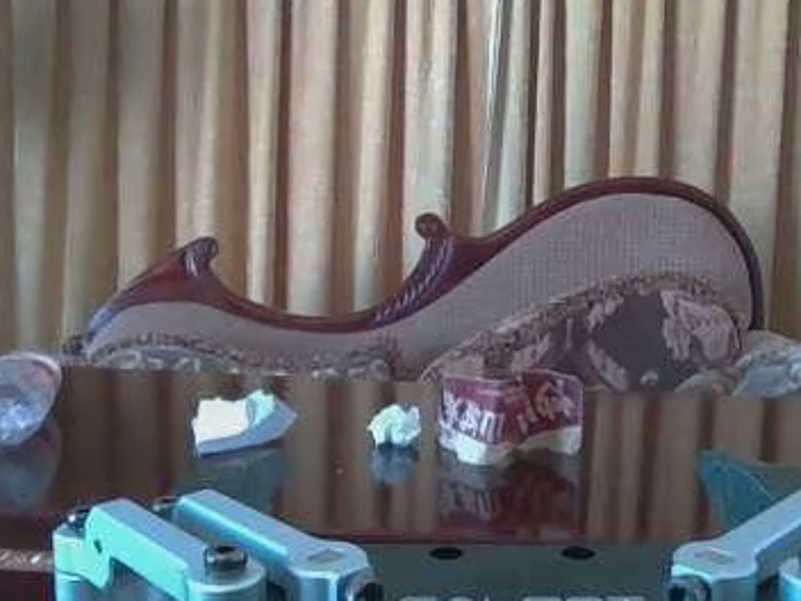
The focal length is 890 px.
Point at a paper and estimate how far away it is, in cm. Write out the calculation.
Location: (258, 417)
Edge pixels: (192, 429), (293, 415)
Size in pixels = √((293 - 192)² + (429 - 415)²) = 102 px
True size ≈ 8.3 cm
Depth = focal length × true size / size in pixels = 890 × 8.3 / 102 = 72.4 cm
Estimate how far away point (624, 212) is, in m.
2.143
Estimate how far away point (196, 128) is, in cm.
272.2
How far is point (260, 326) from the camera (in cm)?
216.3
